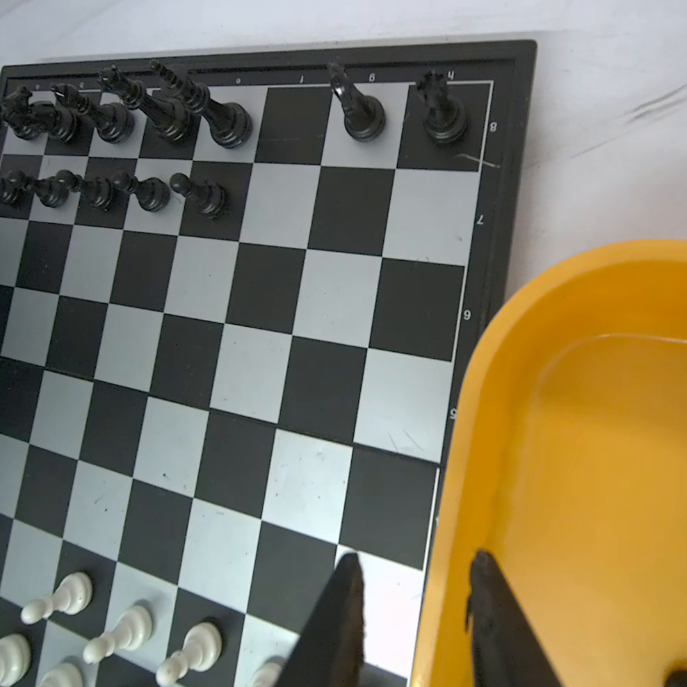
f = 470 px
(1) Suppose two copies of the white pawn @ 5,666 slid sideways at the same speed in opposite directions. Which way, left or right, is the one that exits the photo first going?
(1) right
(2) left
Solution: 2
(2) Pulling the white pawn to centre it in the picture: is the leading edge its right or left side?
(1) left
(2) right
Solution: 2
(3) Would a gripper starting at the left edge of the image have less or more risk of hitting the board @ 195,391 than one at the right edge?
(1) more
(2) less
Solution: 1
